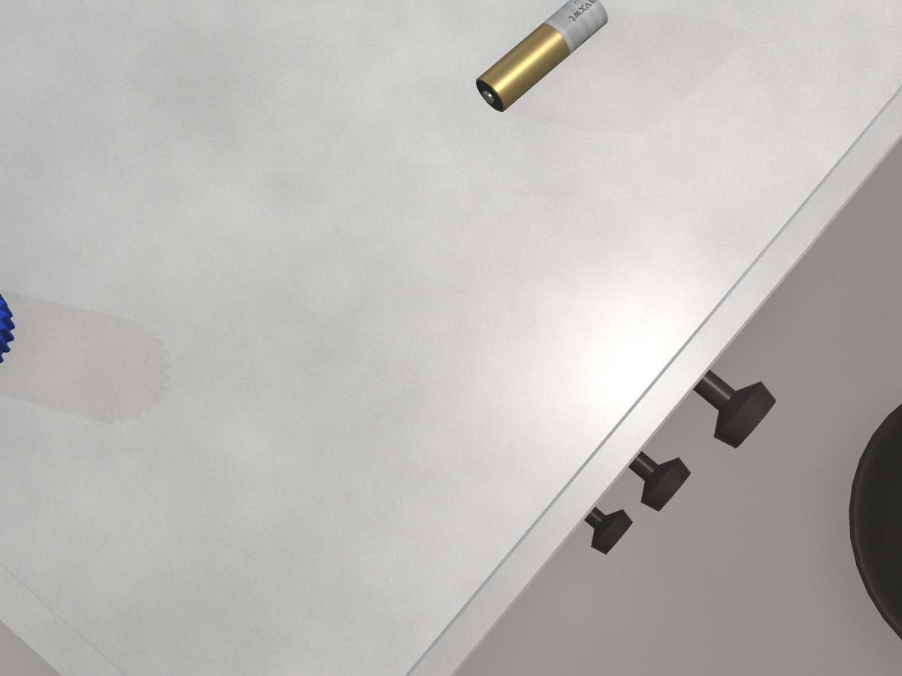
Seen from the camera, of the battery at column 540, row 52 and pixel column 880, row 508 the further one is pixel column 880, row 508.
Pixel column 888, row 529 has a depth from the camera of 102.2 cm.
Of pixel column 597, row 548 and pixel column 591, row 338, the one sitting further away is pixel column 597, row 548.
